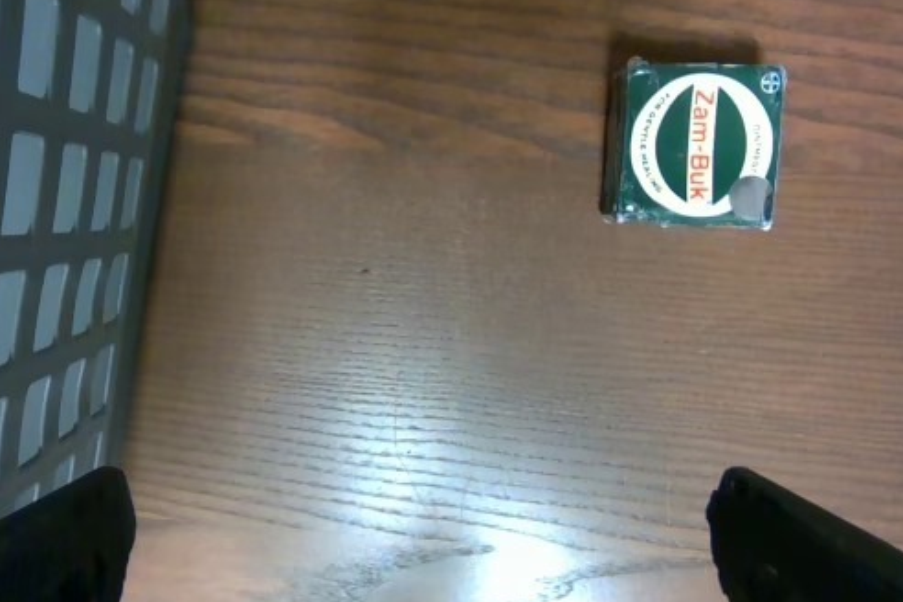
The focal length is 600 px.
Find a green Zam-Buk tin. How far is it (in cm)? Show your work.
Position in the image: (694, 125)
Opposite edges: (690, 224), (697, 64)
Size in pixels = √((697 − 690)² + (224 − 64)²) = 160 px
Real size ≈ 6.2 cm
Distance = focal length × real size ÷ size in pixels = 600 × 6.2 ÷ 160 = 23.2 cm
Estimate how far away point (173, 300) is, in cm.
27.8
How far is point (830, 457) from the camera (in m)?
0.266
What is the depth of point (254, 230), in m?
0.272
